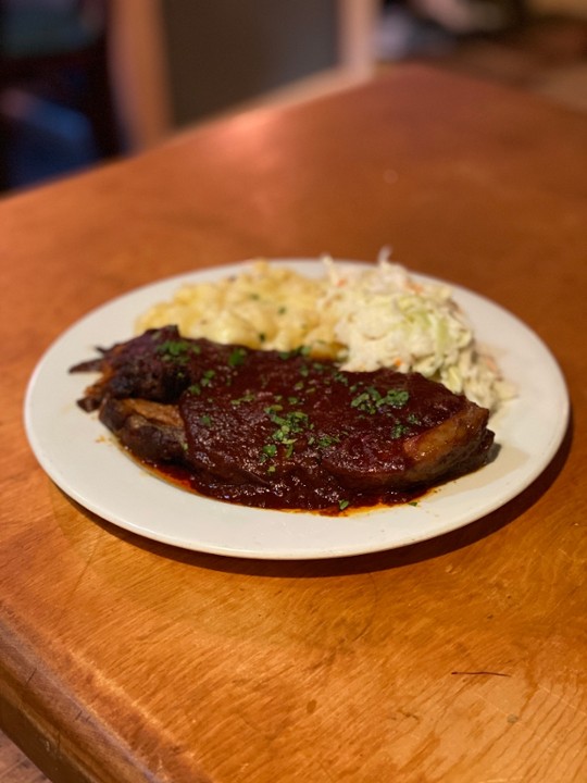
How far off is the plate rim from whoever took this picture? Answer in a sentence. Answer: The depth of the plate rim is 0.718 m.
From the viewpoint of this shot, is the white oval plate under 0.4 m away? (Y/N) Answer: N.
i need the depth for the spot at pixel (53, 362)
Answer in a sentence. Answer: Measured from the camera, the spot at pixel (53, 362) is 0.843 m away.
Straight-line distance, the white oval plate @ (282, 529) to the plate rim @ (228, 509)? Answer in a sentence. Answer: A straight line from the white oval plate @ (282, 529) to the plate rim @ (228, 509) would be 0.033 m long.
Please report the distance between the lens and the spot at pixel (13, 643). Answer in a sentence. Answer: Looking through the camera, the spot at pixel (13, 643) is about 0.689 m away.
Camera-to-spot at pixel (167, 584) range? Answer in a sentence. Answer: The camera sees the spot at pixel (167, 584) at a depth of 0.712 m.
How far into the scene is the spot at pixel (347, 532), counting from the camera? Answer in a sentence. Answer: The spot at pixel (347, 532) is at a depth of 0.698 m.
